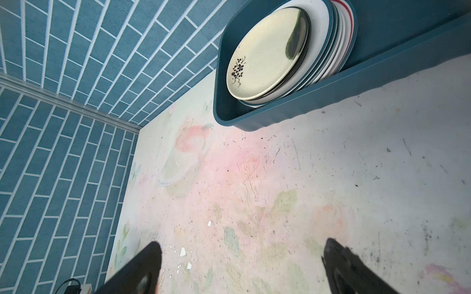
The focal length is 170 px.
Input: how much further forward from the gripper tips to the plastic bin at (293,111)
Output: 181 millimetres from the fingertips.
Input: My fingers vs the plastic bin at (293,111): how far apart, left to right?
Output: It comes to 83 millimetres to the right.
